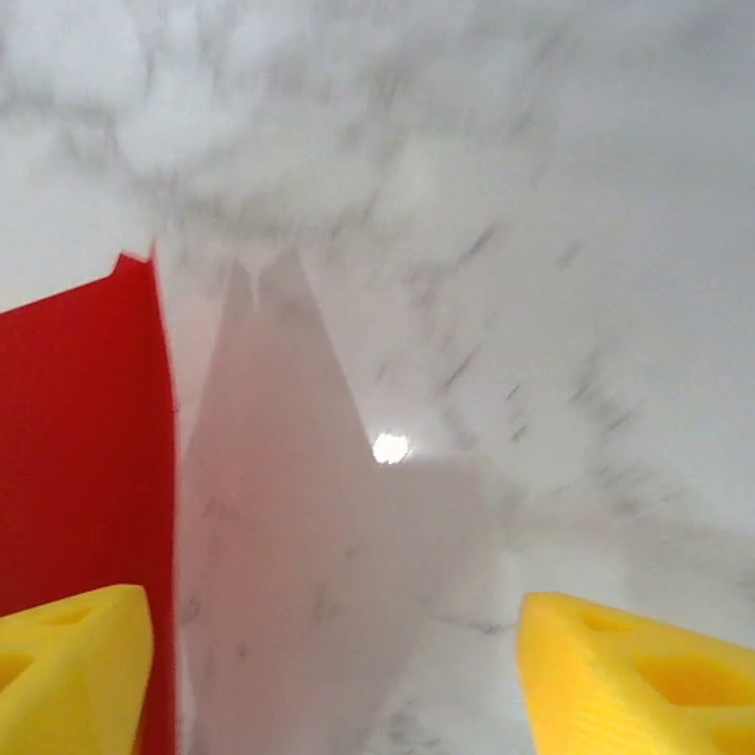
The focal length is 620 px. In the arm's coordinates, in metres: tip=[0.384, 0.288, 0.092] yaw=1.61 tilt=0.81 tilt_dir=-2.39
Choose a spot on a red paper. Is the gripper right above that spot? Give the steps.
Red paper: pixel (29, 417)
Spot straight below the gripper: (506, 565)
Offset right in the image ~ -0.105 m
Offset up in the image ~ 0.037 m
Image right, in the arm's axes = (cos(yaw), sin(yaw)) = (cos(1.61), sin(1.61)) = (-0.039, 0.999)
Image up, in the arm's axes = (-sin(yaw), cos(yaw)) = (-0.999, -0.039)
Move = offset right * image right + offset up * image up = -0.105 * (-0.039, 0.999) + 0.037 * (-0.999, -0.039) = (-0.033, -0.106) m
New position = tip + move = (0.384, 0.288) + (-0.033, -0.106) = (0.351, 0.182) m
Distance to move = sqrt((-0.033)**2 + (-0.106)**2) = 0.111 m
Lined up (within 0.02 m)? 0.111 >= 0.02, so no
